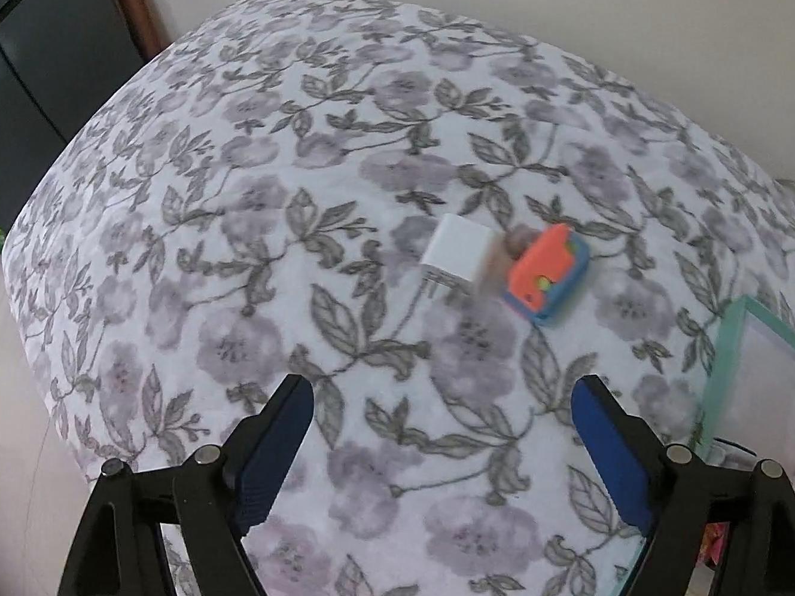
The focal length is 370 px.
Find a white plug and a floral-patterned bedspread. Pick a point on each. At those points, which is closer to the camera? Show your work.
White plug: pixel (459, 251), depth ≈ 24.1 cm
Floral-patterned bedspread: pixel (233, 227), depth ≈ 27.4 cm
Comparison: 24.1 < 27.4
Answer: white plug
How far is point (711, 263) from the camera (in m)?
0.27
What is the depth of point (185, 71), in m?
0.39
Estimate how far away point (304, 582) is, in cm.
17.0
